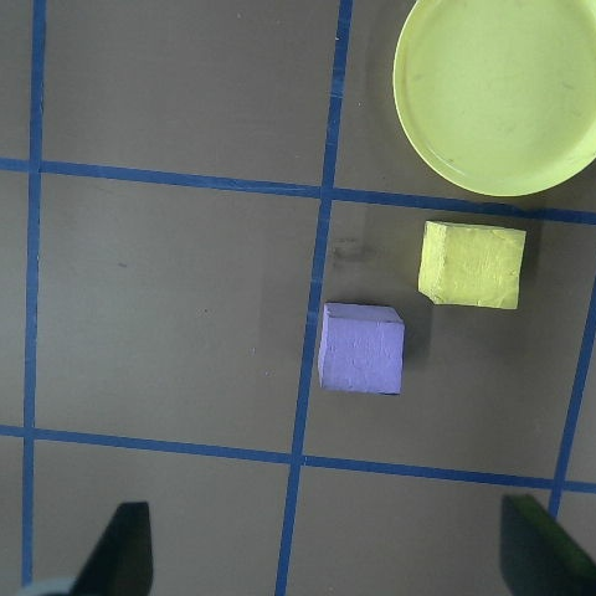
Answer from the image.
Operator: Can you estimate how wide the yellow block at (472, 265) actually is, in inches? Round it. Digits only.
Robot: 3
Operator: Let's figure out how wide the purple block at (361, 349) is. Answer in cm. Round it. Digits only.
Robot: 6
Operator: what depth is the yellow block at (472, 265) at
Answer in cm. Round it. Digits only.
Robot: 42
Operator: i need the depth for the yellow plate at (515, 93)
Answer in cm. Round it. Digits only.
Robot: 45
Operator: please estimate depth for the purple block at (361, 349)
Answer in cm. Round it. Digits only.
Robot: 44
